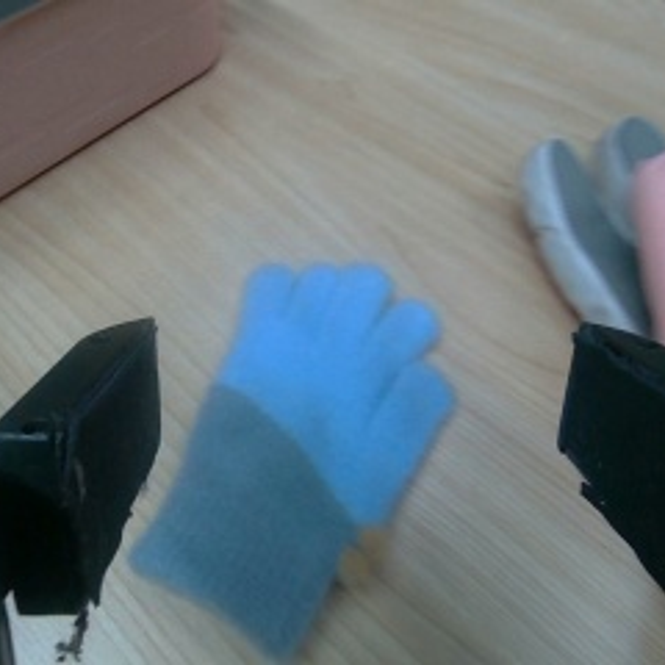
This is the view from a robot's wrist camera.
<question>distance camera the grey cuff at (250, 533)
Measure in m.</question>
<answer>0.178 metres</answer>
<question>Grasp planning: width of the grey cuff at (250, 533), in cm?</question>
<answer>5.4 centimetres</answer>
